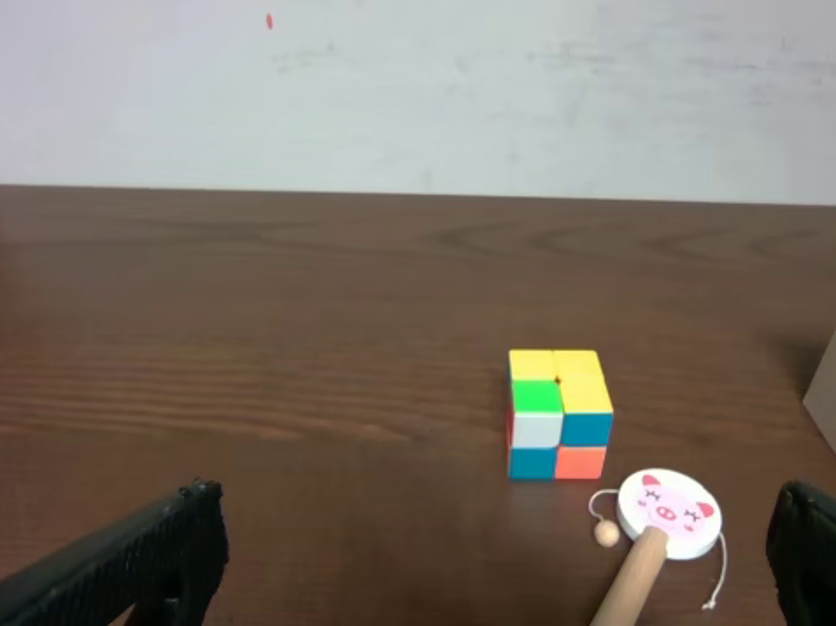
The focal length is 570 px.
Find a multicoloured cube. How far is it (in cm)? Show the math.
Location: (561, 414)
Edges: (559, 351), (559, 477)
Size in pixels = 477 - 351 = 126 px
Actual size ≈ 6.7 cm
Depth = focal length · actual size / size in pixels = 570 · 6.7 / 126 = 30.3 cm
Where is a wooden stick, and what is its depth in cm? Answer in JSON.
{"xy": [628, 593], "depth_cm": 24.2}
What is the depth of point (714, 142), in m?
0.584
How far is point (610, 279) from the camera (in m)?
0.481
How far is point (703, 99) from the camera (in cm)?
56.0
